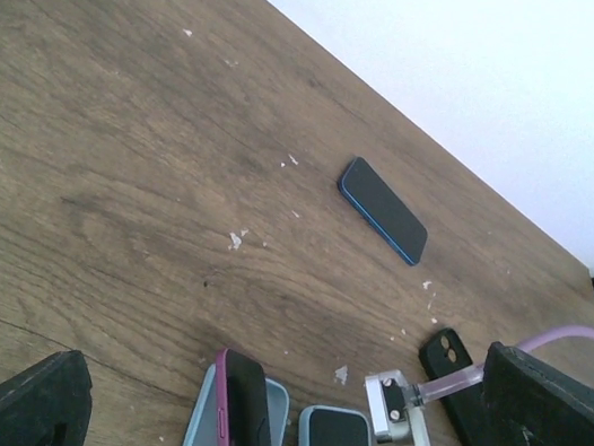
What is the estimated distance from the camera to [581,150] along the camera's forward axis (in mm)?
704

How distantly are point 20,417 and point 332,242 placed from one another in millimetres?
434

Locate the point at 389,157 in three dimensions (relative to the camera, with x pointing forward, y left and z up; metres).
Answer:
(0.635, -0.131, 0.094)

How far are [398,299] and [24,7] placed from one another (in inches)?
18.79

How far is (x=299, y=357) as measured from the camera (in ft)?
1.336

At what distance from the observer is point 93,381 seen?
29.6 cm

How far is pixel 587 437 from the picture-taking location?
0.064 meters

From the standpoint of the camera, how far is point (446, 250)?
2.068 feet

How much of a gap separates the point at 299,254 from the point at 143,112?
206 mm

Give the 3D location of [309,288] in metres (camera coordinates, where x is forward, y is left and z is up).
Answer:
(0.447, -0.013, -0.066)

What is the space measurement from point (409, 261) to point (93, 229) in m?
0.373

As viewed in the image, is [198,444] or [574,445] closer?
[574,445]

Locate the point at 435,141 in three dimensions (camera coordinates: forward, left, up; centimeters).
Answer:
(74.4, -23.1, 13.6)

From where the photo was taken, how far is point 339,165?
55.8 centimetres

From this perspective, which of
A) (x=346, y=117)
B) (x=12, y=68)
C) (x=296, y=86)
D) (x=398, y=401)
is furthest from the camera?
(x=346, y=117)

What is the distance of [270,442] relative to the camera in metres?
0.323

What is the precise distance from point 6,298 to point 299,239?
268mm

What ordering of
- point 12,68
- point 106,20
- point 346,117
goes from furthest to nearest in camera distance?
point 346,117 > point 106,20 > point 12,68

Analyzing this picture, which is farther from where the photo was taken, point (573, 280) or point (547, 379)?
point (573, 280)

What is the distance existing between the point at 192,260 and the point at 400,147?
40.5cm

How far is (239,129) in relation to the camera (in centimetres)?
47.6

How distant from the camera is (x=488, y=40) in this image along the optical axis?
592 mm

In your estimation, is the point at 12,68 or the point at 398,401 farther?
the point at 12,68
